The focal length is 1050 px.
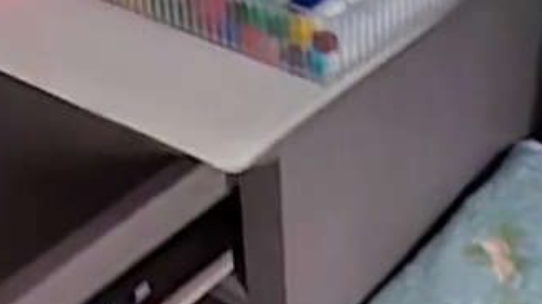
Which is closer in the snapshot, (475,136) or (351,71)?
(351,71)

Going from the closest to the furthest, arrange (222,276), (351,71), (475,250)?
(351,71) < (222,276) < (475,250)

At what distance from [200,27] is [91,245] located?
15.8 centimetres

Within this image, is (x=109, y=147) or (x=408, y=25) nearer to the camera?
(x=408, y=25)

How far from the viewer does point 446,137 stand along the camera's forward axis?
2.440 feet

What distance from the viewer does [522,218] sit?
0.753 metres

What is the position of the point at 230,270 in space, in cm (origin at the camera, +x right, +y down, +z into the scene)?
(-2.6, 7.6, 67.7)

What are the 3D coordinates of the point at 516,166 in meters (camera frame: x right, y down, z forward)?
(0.192, 0.011, 0.819)

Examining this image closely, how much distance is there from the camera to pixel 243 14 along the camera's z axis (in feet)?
2.023

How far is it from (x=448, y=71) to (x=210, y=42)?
6.28 inches

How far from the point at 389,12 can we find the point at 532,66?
0.848ft

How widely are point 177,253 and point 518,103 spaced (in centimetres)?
33.2

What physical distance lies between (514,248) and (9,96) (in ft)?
1.244

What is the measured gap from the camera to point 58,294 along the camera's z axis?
556mm

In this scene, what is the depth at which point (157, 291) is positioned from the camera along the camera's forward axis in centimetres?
61.6

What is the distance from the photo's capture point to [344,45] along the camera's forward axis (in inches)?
22.71

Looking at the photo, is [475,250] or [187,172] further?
[475,250]

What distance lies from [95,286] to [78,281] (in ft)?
0.043

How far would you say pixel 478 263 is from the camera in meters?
0.732

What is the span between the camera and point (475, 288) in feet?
2.348

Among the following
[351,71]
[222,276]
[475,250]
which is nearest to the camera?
[351,71]

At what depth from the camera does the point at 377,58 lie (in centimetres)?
60.4

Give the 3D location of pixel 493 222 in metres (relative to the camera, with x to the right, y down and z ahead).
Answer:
(0.160, 0.051, 0.757)
